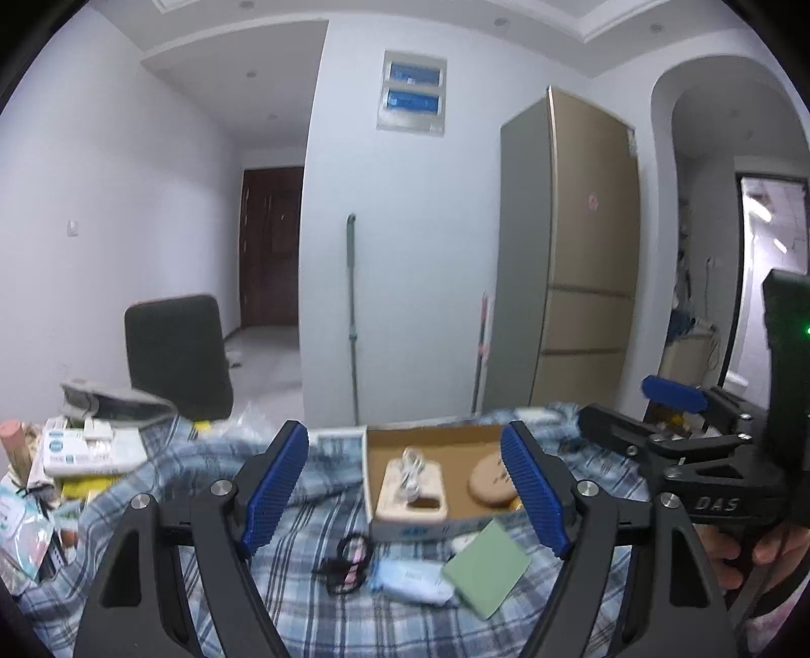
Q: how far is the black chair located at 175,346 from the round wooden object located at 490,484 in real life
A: 95.4 centimetres
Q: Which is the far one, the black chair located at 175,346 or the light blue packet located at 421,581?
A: The black chair
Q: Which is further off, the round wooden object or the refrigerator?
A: The refrigerator
